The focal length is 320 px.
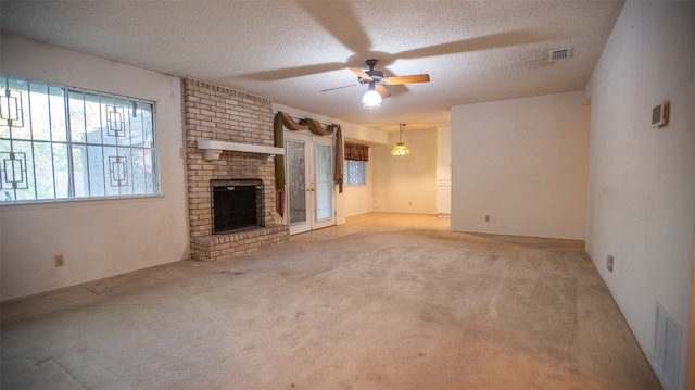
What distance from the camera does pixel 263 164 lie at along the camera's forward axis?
5.58 meters

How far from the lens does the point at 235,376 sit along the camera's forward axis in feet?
5.96

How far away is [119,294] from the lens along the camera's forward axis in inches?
122

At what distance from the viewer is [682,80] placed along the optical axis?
157 centimetres

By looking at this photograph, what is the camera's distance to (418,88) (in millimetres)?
4922

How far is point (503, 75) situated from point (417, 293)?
3.32 metres

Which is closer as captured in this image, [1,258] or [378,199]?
[1,258]

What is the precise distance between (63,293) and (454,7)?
4533 mm

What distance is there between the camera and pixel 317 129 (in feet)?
21.5

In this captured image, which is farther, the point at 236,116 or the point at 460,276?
the point at 236,116

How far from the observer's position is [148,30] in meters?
3.00

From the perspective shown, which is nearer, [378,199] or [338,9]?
[338,9]

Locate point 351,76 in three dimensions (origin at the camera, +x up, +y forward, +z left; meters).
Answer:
(1.63, 4.39, -0.05)

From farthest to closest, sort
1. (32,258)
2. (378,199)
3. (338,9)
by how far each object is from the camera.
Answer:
(378,199), (32,258), (338,9)

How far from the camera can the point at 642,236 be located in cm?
209

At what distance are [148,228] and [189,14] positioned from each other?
2.70 m

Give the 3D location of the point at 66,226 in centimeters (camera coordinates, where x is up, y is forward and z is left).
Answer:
(-33, 338, 298)

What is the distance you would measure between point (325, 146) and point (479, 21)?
182 inches

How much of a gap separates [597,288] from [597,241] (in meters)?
0.76

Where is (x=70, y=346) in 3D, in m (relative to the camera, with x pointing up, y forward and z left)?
(-1.03, 2.18, 1.90)

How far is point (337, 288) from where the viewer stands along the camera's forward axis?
10.5ft

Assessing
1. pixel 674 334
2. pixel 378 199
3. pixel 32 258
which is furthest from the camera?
pixel 378 199

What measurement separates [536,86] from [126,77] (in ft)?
18.9
